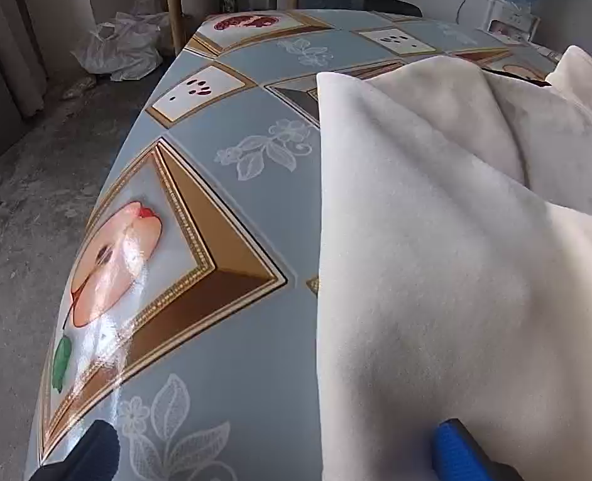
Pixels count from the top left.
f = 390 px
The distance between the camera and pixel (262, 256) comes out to sixteen centimetres.
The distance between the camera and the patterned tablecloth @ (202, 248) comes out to sixteen centimetres.
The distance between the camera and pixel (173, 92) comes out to twenty-seven centimetres.
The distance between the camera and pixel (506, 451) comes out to ten centimetres.
